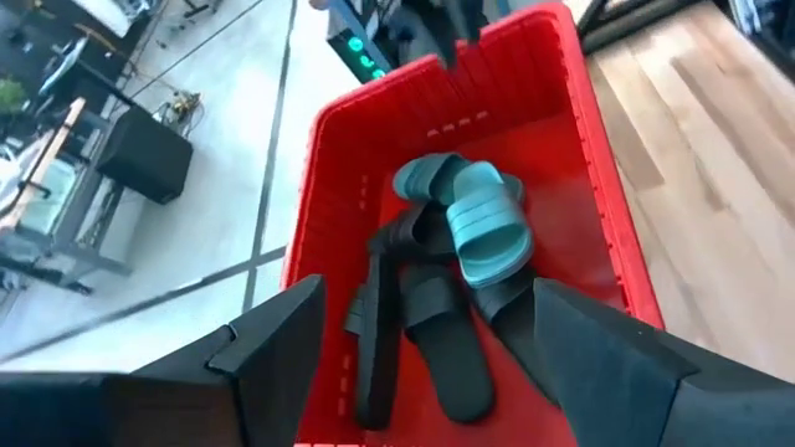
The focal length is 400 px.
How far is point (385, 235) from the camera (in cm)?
69.4
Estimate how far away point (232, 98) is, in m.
3.62
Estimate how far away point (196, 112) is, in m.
3.92
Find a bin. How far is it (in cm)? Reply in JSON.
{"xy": [506, 111], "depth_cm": 70.2}
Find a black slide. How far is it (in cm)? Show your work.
Position in the image: (440, 329)
Edge pixels: (420, 266), (469, 421)
Size in the image = √((469 − 420)² + (421 − 266)²) = 163 px
Real size ≈ 23.2 cm
Depth = focal length × real size / size in the image = 400 × 23.2 / 163 = 56.9 cm
